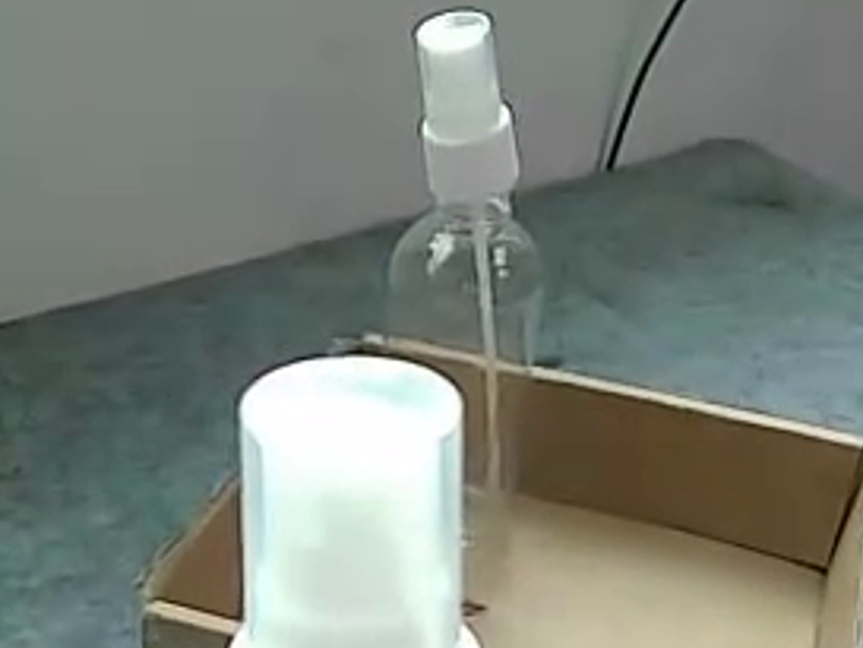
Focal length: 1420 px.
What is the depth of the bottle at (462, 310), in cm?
38.1
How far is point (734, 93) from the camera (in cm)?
71.6
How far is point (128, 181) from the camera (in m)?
0.531
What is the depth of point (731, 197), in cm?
66.0
